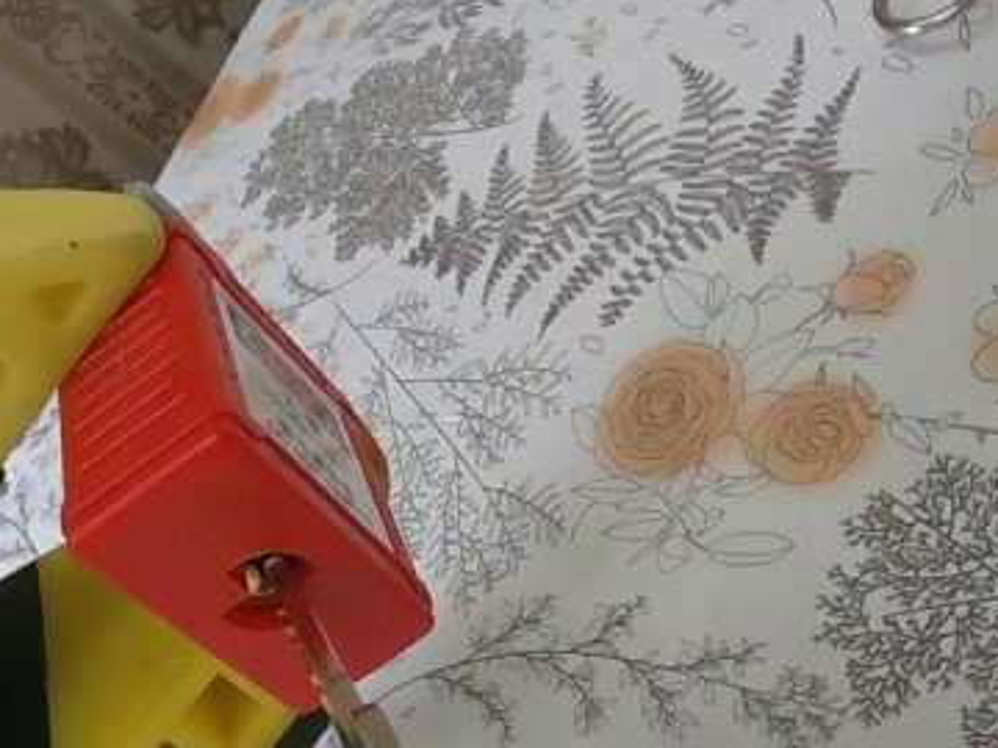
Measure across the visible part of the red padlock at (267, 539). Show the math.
Real size ≈ 4.8 cm
Opposite edges: (92, 346), (380, 664)
Apparent size = √((380 - 92)² + (664 - 346)²) = 429 px
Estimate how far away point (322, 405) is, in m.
0.13
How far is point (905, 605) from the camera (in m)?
0.22
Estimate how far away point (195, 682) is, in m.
0.14
